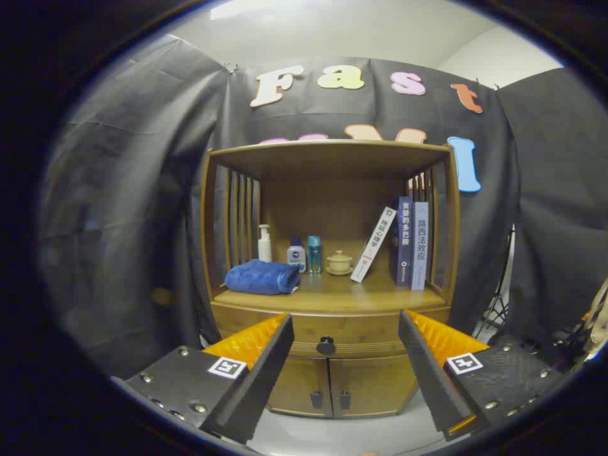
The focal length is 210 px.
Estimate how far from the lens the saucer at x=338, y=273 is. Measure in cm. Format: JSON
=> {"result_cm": 62.2}
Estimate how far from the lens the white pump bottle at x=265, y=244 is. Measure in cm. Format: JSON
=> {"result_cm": 67.5}
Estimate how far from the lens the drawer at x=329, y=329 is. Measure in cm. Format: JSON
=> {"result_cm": 37.3}
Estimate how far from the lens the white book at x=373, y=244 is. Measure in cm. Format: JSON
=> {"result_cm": 53.6}
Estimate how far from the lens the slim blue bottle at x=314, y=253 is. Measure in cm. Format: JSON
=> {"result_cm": 66.0}
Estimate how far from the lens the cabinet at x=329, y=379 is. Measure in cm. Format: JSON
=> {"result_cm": 38.0}
